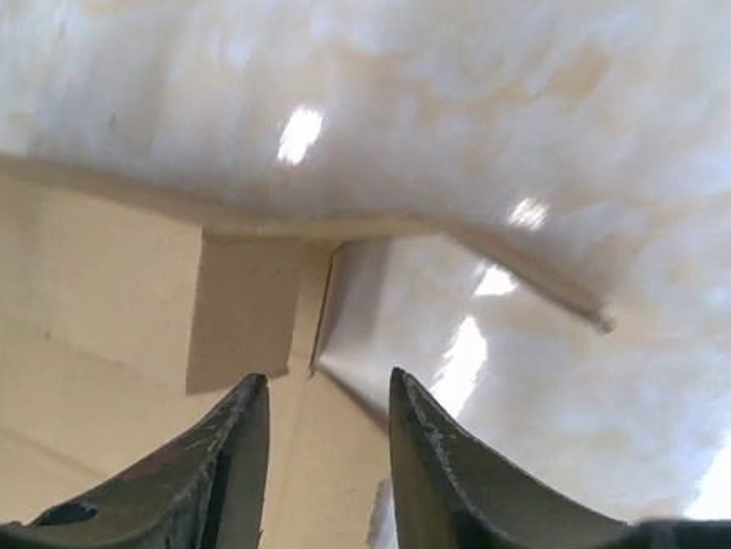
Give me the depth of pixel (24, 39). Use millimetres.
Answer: 315 mm
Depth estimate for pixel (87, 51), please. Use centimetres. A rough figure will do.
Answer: 30 cm
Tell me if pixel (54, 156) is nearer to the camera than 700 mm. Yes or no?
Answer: Yes
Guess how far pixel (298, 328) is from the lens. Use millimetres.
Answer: 262 mm
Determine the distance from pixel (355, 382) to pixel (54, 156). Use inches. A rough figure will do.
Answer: 7 in
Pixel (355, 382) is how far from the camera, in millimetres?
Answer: 257 mm
